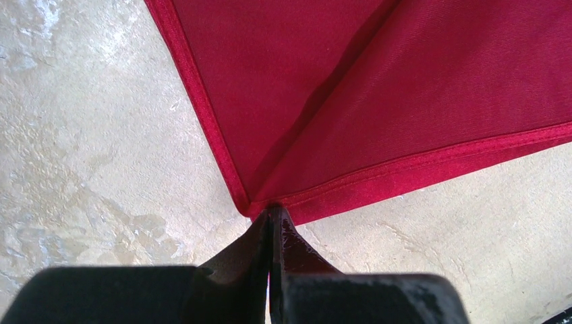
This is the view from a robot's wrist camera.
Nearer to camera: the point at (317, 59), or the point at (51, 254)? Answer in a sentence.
Of the point at (317, 59) and the point at (51, 254), the lower depth value goes to the point at (317, 59).

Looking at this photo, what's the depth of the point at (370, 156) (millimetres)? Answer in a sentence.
In this image, the depth of the point at (370, 156) is roughly 159 millimeters.

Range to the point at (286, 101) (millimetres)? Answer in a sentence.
The estimated depth of the point at (286, 101) from the camera is 141 millimeters.

